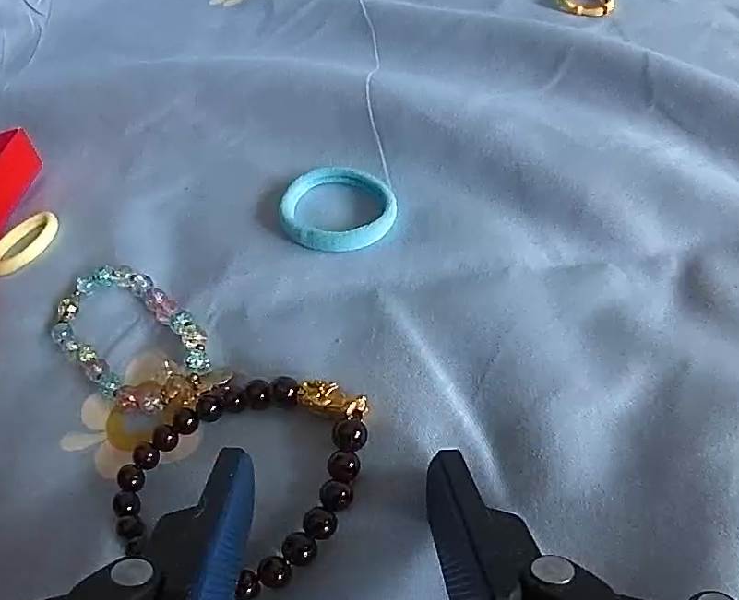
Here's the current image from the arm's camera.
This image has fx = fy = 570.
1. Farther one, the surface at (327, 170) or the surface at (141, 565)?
the surface at (327, 170)
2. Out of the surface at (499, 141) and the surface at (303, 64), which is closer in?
the surface at (499, 141)
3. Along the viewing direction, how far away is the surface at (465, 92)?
202 mm
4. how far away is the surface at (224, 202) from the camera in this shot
206 mm
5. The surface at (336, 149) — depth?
204 mm
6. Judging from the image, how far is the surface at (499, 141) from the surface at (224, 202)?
102 mm
